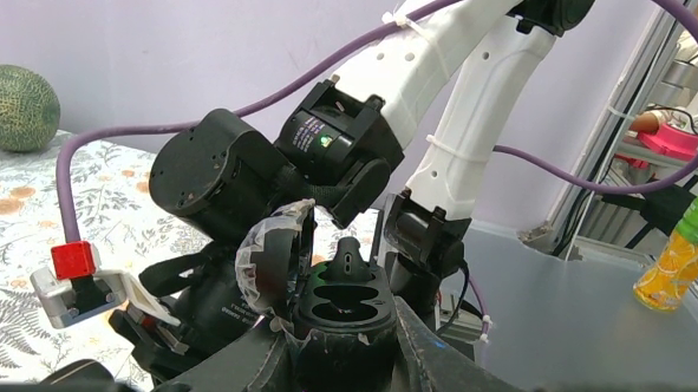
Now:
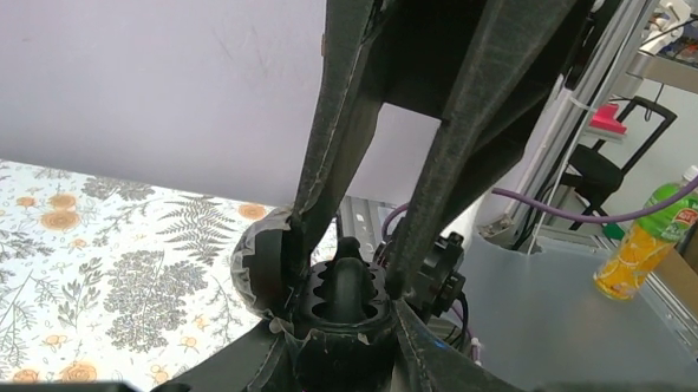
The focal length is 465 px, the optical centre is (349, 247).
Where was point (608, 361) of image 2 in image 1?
[629, 359]
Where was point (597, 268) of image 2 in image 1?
[638, 278]
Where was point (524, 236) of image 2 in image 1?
[564, 243]
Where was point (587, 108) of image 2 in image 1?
[624, 115]
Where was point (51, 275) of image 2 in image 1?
[135, 223]
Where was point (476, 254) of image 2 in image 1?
[512, 256]
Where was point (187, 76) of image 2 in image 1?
[261, 81]
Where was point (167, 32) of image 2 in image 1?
[248, 45]
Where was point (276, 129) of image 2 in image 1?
hidden
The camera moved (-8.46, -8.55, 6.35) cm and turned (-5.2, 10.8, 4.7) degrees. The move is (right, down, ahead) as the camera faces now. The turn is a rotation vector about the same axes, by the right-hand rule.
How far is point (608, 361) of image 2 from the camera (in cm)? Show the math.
Same point in image 1: (629, 359)
Lens distortion: small
Without the rotation = (629, 359) rotated by (5.2, -10.8, -4.7) degrees = (523, 290)
Shift in x = 523 - 608 = -85 px
Pixels from centre = 523 - 349 = 174 px
Depth = (focal length * move right - pixels from centre * move ahead) / shift = (465 * (-8.46) - 174 * 6.35) / (-85) = (-3933.9 - 1104.9) / (-85) = -5038.8 / (-85) = 59.3 cm
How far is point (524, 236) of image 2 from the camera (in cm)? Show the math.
Same point in image 1: (564, 243)
Lens distortion: small
Without the rotation = (564, 243) rotated by (5.2, -10.8, -4.7) degrees = (463, 189)
Shift in x = 463 - 524 = -61 px
Pixels from centre = 463 - 349 = 114 px
Depth = (focal length * move right - pixels from centre * move ahead) / shift = (465 * (-8.46) - 114 * 6.35) / (-61) = (-3933.9 - 723.9) / (-61) = -4657.8 / (-61) = 76.4 cm
